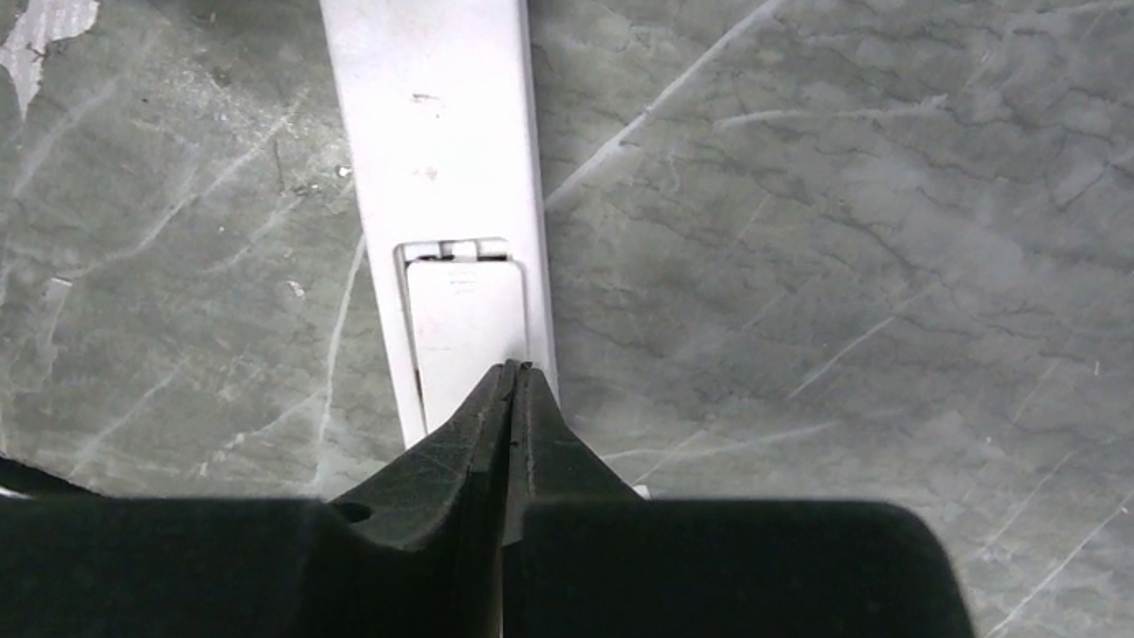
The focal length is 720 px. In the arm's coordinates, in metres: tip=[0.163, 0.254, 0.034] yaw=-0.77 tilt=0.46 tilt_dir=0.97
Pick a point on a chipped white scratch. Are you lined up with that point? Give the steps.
Chipped white scratch: at (56, 18)
Going straight down, the gripper lands at: (527, 326)
Error right in the picture: about -0.098 m
Error up in the picture: about 0.071 m
Picture right, in the arm's axes = (cos(yaw), sin(yaw)) = (cos(-0.77), sin(-0.77)) = (0.718, -0.696)
Picture up, in the arm's axes = (-sin(yaw), cos(yaw)) = (0.696, 0.718)
Move = error right * picture right + error up * picture up = -0.098 * (0.718, -0.696) + 0.071 * (0.696, 0.718) = (-0.021, 0.119) m
New position = tip + move = (0.163, 0.254) + (-0.021, 0.119) = (0.142, 0.373) m
Distance to move = sqrt((-0.021)^2 + 0.119^2) = 0.121 m
Lined up (within 0.02 m)? 0.121 >= 0.02, so no
